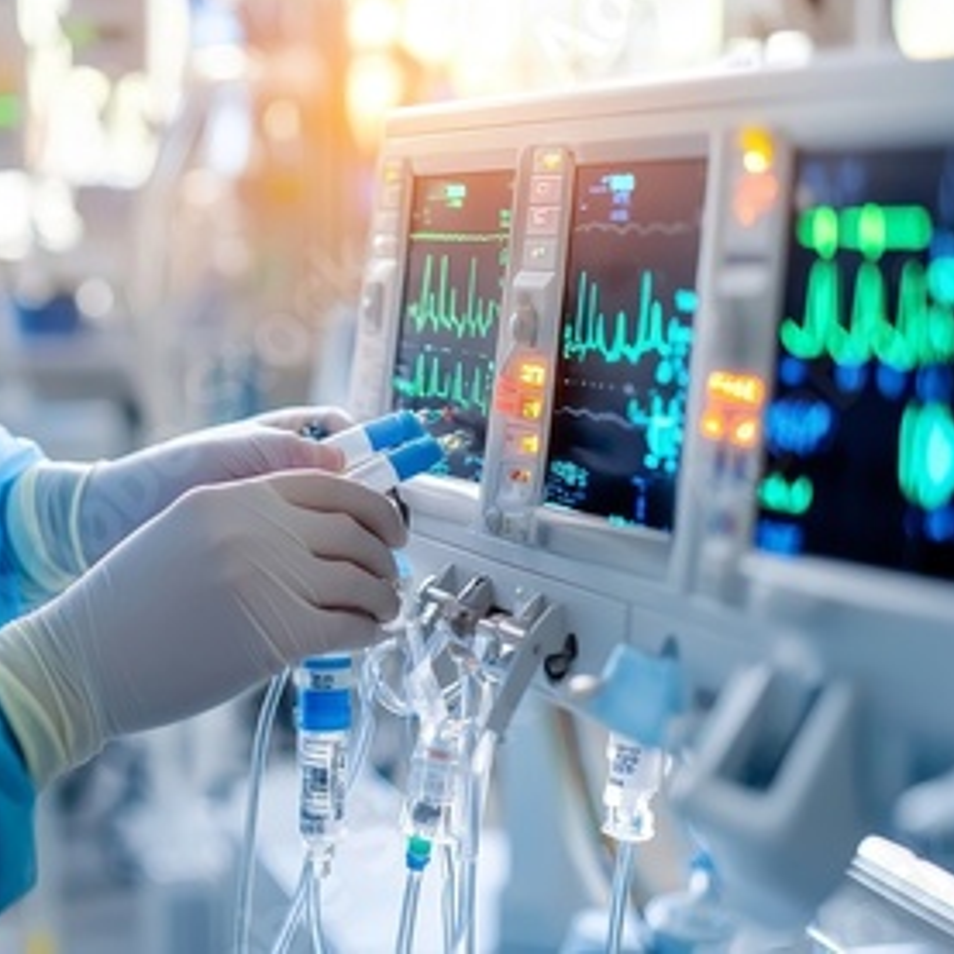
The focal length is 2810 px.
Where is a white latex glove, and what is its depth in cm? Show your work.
Pixel: (198, 611)
Endpoints: (1, 707), (397, 514)
Size in pixels = sqrt((397 - 1)^2 + (707 - 514)^2) = 441 px
Physical size ≈ 19.5 cm
Distance from the camera = focal length * physical size / size in pixels = 2810 * 19.5 / 441 = 124.3 cm
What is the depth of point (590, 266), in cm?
123.1
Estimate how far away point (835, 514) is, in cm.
104.6
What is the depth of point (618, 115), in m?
1.205
